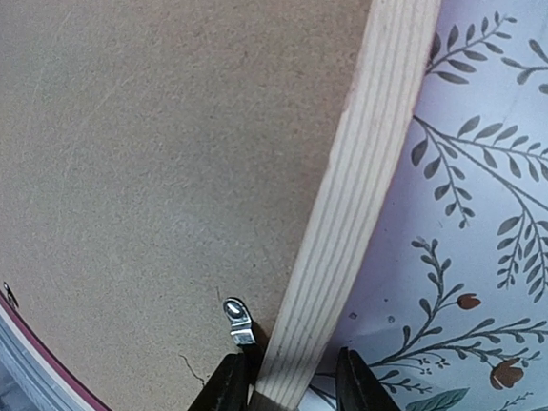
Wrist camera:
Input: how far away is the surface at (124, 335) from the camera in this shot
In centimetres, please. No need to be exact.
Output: 12
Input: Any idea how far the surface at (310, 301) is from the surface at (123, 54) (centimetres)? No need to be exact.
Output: 10
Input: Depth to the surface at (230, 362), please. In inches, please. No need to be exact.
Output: 3
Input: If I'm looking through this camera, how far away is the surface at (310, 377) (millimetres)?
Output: 81
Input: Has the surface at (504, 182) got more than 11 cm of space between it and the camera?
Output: Nope.
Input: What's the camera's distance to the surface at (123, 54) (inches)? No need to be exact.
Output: 4
